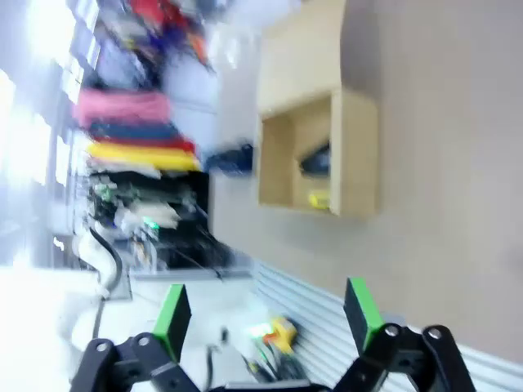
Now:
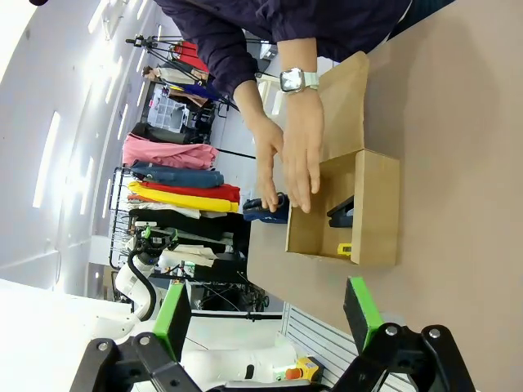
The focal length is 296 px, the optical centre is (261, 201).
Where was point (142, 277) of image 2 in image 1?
[106, 244]
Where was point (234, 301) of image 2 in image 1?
[200, 261]
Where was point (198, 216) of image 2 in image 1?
[158, 176]
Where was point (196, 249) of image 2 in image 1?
[159, 211]
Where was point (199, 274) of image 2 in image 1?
[164, 237]
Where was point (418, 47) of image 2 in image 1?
out of view
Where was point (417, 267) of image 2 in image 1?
[401, 217]
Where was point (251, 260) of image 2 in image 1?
[216, 216]
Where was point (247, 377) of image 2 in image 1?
[222, 342]
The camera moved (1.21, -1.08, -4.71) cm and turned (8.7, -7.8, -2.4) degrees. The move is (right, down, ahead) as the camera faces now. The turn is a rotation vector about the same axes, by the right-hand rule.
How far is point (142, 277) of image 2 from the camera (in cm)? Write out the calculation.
Same point in image 1: (106, 244)
Lens distortion: too large to triangulate
Estimated depth: about 92.7 cm
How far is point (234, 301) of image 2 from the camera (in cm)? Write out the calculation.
Same point in image 1: (200, 261)
Lens distortion: small
With the camera's turn undone = (200, 261) rotated by (-8.7, 7.8, 2.4) degrees = (236, 306)
Shift in y = 306 - 301 = 5 px, too small to triangulate
Estimated depth: about 343.7 cm
